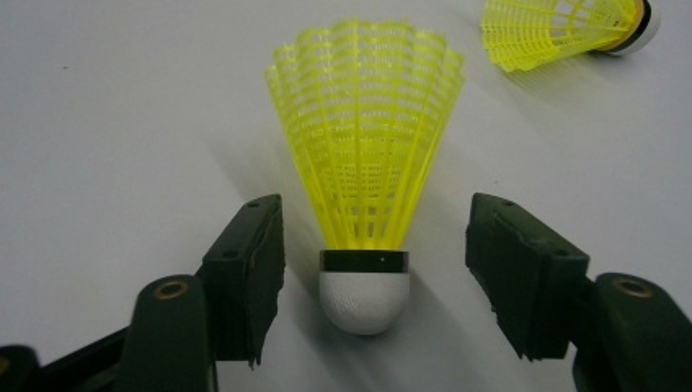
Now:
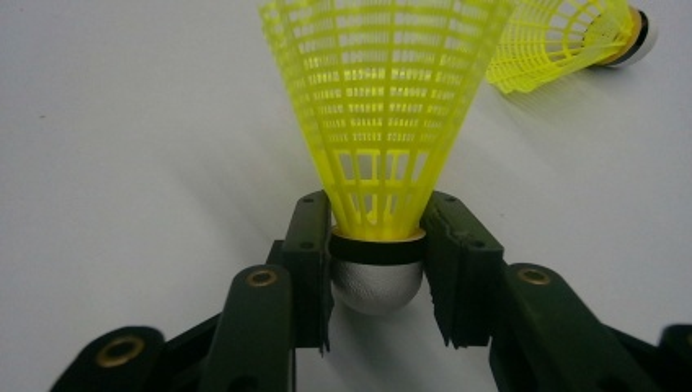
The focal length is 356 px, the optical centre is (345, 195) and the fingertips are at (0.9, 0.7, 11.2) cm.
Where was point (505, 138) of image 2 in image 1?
[504, 113]
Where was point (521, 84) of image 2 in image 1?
[523, 63]
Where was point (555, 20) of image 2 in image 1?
[560, 6]
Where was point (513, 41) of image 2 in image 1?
[518, 24]
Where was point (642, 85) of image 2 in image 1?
[643, 74]
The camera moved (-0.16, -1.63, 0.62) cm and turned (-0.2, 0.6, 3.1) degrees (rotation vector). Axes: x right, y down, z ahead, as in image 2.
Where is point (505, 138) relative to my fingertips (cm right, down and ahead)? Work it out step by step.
Match in image 1: (504, 113)
Lens distortion: small
With the camera's turn undone = (504, 113) rotated by (0.2, -0.6, -3.1) degrees = (495, 104)
Parallax in y = 104 - 138 = -34 px
Pixels from centre = 104 - 195 = -91 px
Depth = (focal length * move down - pixels from centre * move ahead) / parallax = (356 * (-1.63) - (-91) * 0.62) / (-34) = (-580.28 - (-56.42)) / (-34) = -523.86 / (-34) = 15.4 cm
Right of the camera = (x - centre x) * depth / focal length = (505 - 345) * 15.4 / 356 = 6.9 cm
Down from the camera = (y - centre y) * depth / focal length = (138 - 195) * 15.4 / 356 = -2.5 cm
From the fingertips = (right, down, depth) - fingertips = (6.9, -2.5, 15.4) - (0.9, 0.7, 11.2) = (6.0, -3.2, 4.2) cm
Between the fingers? no
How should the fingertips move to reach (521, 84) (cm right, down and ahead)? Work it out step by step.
Match in image 1: (523, 63)
Lens distortion: small
With the camera's turn undone = (523, 63) rotated by (0.2, -0.6, -3.1) degrees = (511, 53)
Parallax in y = 53 - 84 = -31 px
Pixels from centre = 53 - 195 = -142 px
Depth = (focal length * move down - pixels from centre * move ahead) / parallax = (356 * (-1.63) - (-142) * 0.62) / (-31) = (-580.28 - (-88.04)) / (-31) = -492.24 / (-31) = 15.9 cm
Right of the camera = (x - centre x) * depth / focal length = (521 - 345) * 15.9 / 356 = 7.9 cm
Down from the camera = (y - centre y) * depth / focal length = (84 - 195) * 15.9 / 356 = -5.0 cm
From the fingertips = (right, down, depth) - fingertips = (7.9, -5.0, 15.9) - (0.9, 0.7, 11.2) = (7.0, -5.7, 4.7) cm
Between the fingers? no
